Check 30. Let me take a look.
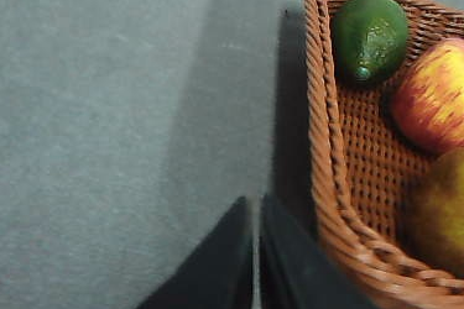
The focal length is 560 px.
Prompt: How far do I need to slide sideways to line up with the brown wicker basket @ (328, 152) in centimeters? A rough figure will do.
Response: From here, 3 cm to the right.

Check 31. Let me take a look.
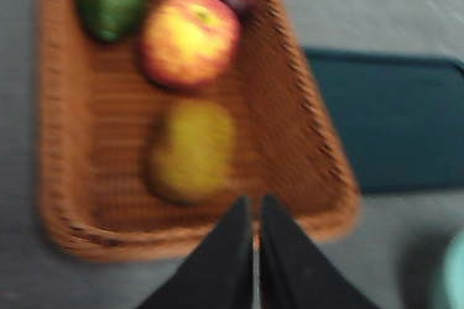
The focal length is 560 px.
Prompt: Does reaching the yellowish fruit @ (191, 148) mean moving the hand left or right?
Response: I'm going with left.

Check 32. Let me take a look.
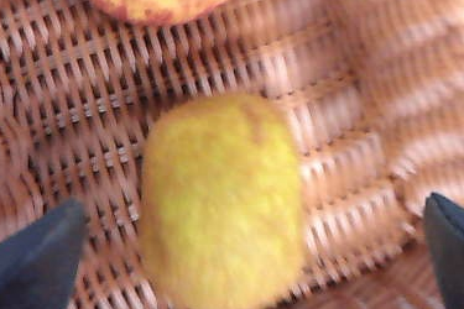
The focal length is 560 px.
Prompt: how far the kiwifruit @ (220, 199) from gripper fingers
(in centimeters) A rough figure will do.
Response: 4 cm, roughly.

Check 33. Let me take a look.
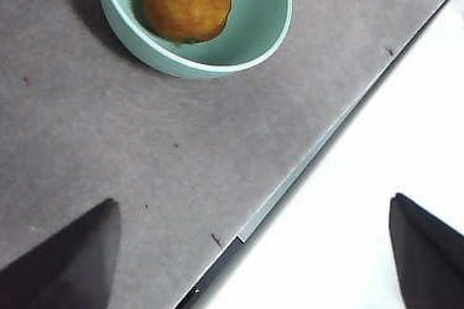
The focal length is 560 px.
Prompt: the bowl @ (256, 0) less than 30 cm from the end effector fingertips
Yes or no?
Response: yes

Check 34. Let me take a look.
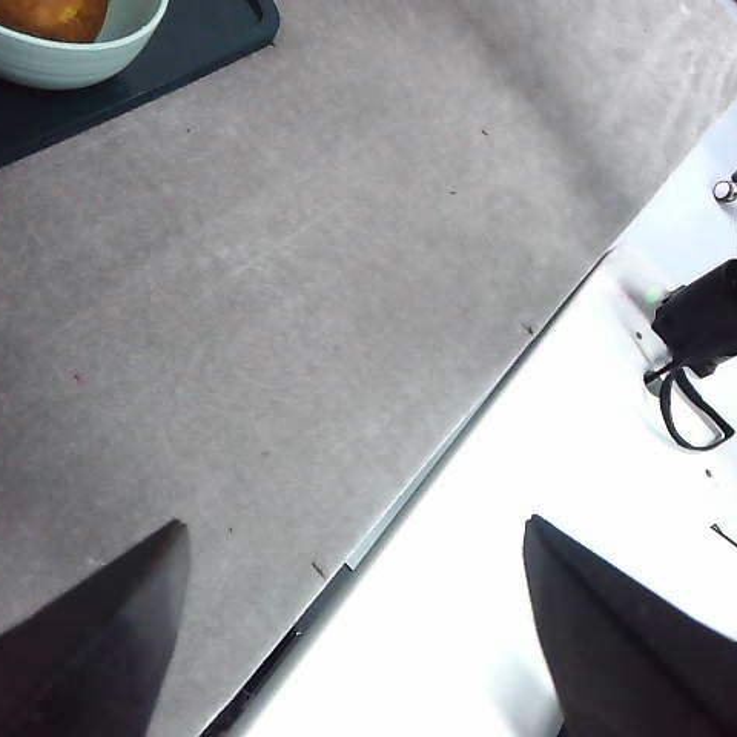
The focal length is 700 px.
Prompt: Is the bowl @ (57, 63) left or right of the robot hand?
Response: Left, no doubt.

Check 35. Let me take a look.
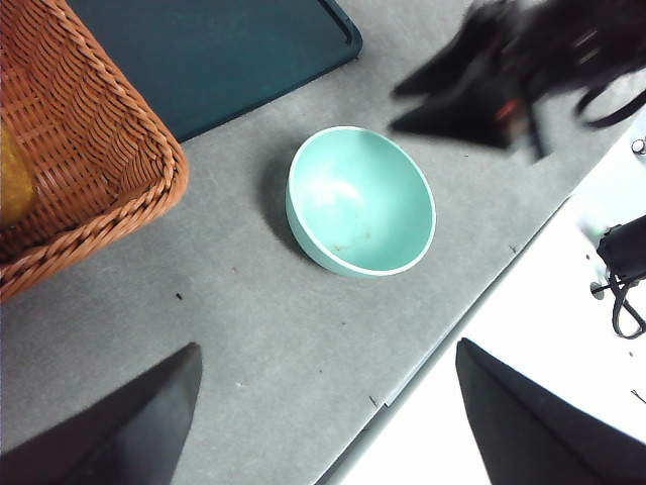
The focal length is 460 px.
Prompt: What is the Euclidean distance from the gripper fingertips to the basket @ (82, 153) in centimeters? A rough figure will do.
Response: Estimated at 27 cm.

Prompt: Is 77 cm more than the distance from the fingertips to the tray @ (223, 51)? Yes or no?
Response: yes

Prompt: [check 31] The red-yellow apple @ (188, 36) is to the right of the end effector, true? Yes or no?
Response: no

